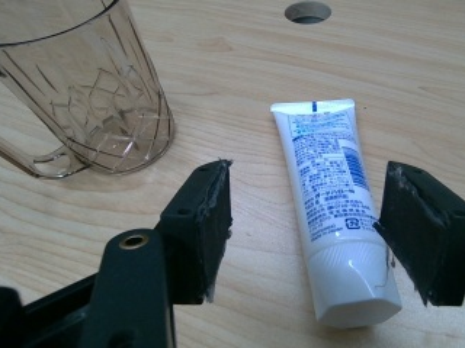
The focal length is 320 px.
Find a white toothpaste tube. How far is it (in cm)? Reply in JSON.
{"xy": [355, 296], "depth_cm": 12.5}
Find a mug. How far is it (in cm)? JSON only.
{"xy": [60, 47], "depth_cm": 14.0}
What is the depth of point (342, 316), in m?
0.133
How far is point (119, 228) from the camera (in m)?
0.193
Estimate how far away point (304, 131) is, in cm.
19.8
